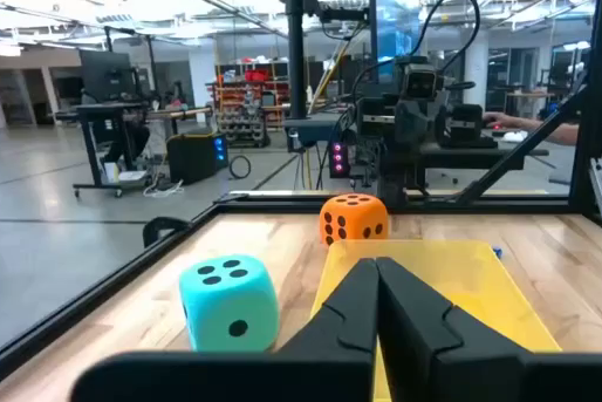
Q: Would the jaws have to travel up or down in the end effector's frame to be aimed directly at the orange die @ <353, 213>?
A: down
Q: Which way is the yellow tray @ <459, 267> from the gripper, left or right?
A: right
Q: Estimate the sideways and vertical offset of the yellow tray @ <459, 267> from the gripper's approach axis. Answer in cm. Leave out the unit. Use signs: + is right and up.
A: (13.6, -18.0)
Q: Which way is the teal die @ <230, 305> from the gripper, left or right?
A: left
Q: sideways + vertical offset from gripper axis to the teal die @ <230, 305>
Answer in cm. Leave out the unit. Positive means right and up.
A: (-11.2, -14.6)
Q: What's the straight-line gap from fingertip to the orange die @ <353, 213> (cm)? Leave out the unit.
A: 44.3
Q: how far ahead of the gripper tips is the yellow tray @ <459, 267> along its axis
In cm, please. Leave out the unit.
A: 32.3
